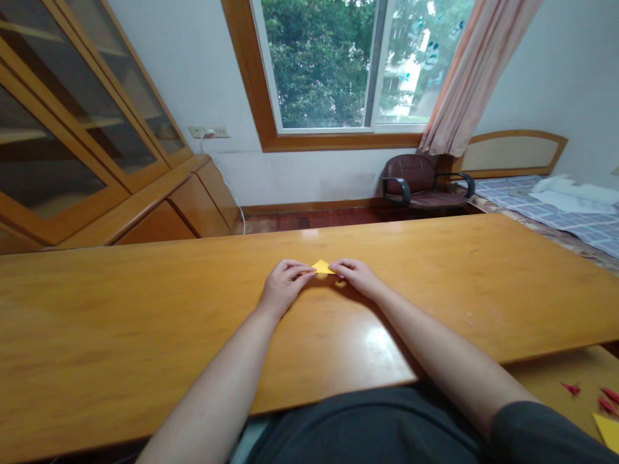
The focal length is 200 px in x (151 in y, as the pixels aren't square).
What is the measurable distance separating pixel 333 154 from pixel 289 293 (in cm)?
164.4

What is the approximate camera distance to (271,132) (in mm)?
1485

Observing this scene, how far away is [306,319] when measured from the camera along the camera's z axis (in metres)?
0.400

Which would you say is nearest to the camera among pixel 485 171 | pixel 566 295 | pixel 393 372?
pixel 393 372

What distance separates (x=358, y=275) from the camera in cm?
40.3

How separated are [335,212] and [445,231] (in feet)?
4.662

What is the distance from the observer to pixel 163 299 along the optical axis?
490 mm

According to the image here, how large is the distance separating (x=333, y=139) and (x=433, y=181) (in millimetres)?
974

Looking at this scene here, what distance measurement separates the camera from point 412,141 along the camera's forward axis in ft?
5.110

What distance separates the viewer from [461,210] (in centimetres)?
169.5

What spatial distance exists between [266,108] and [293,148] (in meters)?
0.348

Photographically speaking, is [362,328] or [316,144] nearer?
[362,328]

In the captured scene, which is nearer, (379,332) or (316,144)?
(379,332)

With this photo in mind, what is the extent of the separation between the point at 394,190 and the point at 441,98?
88.1cm

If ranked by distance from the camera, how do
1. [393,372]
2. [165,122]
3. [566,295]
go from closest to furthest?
[393,372] < [566,295] < [165,122]

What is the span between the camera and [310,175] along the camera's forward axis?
70.23 inches

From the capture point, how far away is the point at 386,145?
5.232ft

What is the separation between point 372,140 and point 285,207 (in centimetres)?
110.0

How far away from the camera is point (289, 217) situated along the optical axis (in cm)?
199.9

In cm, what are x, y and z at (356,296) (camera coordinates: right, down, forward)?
(10.5, 19.2, 43.9)

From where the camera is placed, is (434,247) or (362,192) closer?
(434,247)

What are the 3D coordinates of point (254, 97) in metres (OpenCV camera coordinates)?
(-0.338, -1.131, 1.320)

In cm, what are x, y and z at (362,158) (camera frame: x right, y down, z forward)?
(46.3, -84.7, 168.9)
